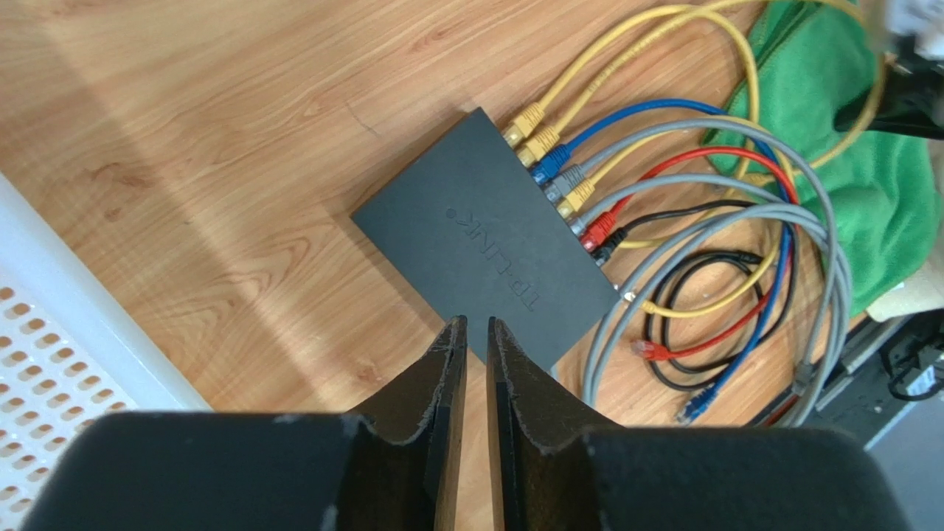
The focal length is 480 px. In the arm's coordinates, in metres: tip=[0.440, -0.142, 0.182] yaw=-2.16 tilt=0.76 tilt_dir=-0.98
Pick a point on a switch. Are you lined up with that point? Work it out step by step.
Switch: pixel (477, 231)
Spot straight below the gripper: (395, 258)
Offset right in the image ~ 0.050 m
Offset up in the image ~ 0.014 m
Image right, in the arm's axes = (cos(yaw), sin(yaw)) = (cos(-2.16), sin(-2.16)) = (-0.556, -0.831)
Image up, in the arm's axes = (-sin(yaw), cos(yaw)) = (0.831, -0.556)
Move = offset right * image right + offset up * image up = 0.050 * (-0.556, -0.831) + 0.014 * (0.831, -0.556) = (-0.016, -0.049) m
Target = tip + move = (0.440, -0.142) + (-0.016, -0.049) = (0.424, -0.191) m
Length of the move = sqrt((-0.016)**2 + (-0.049)**2) = 0.052 m
Lined up (within 0.02 m)? 0.052 >= 0.02, so no
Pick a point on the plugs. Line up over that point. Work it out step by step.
Plugs: pixel (560, 183)
Spot straight below the gripper: (395, 258)
Offset right in the image ~ 0.108 m
Offset up in the image ~ 0.044 m
Image right, in the arm's axes = (cos(yaw), sin(yaw)) = (cos(-2.16), sin(-2.16)) = (-0.556, -0.831)
Image up, in the arm's axes = (-sin(yaw), cos(yaw)) = (0.831, -0.556)
Move = offset right * image right + offset up * image up = 0.108 * (-0.556, -0.831) + 0.044 * (0.831, -0.556) = (-0.023, -0.114) m
Target = tip + move = (0.440, -0.142) + (-0.023, -0.114) = (0.417, -0.256) m
Length of the move = sqrt((-0.023)**2 + (-0.114)**2) = 0.116 m
Lined up before the move (within 0.02 m)? 0.116 >= 0.02, so no
